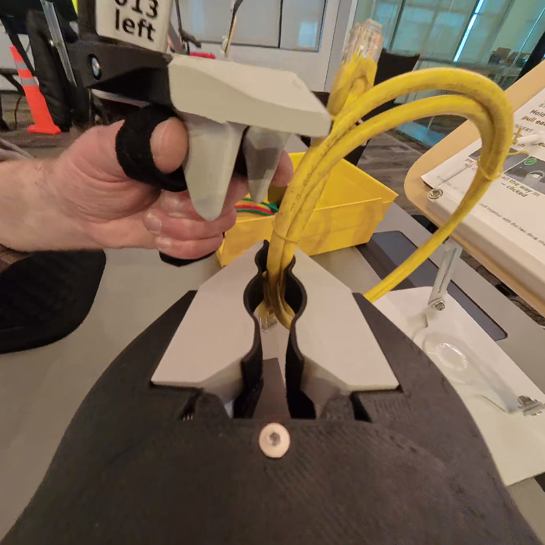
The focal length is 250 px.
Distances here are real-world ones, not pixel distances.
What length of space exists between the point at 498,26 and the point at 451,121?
2.27 m

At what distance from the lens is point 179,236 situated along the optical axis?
15.9 centimetres

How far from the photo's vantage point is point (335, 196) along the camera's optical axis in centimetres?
53.5

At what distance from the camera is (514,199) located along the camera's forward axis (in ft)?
0.69

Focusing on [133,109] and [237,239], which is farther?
[237,239]

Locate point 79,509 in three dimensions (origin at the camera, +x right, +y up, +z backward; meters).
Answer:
(-0.032, -0.039, -0.042)

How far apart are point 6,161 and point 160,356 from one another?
0.24m

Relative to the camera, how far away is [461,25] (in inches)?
170.72

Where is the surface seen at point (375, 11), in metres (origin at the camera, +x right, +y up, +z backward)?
(1.608, 4.124, -3.888)

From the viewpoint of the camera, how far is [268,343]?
0.31 metres

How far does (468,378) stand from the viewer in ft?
0.94

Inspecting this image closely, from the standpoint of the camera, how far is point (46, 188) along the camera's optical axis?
0.542 feet

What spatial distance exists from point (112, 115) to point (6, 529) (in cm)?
30.7

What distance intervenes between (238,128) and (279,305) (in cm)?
7.8

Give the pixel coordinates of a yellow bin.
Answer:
(346, 202)

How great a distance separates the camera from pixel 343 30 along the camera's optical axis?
392.2 centimetres

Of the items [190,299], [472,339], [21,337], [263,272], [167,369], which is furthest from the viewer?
[472,339]

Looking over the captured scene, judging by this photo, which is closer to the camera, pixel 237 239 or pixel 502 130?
pixel 502 130

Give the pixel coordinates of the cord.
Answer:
(395, 86)
